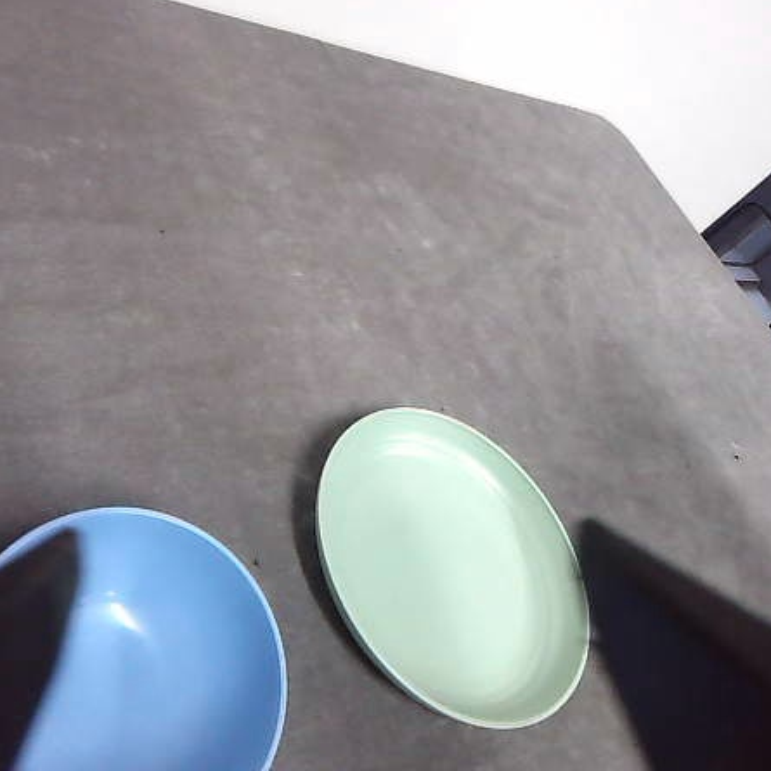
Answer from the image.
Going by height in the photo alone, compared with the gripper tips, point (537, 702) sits lower.
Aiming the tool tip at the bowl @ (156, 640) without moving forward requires 8.2cm to the left and 17.9cm down.
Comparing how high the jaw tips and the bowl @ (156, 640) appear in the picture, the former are higher.
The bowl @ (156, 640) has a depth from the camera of 36.4cm.
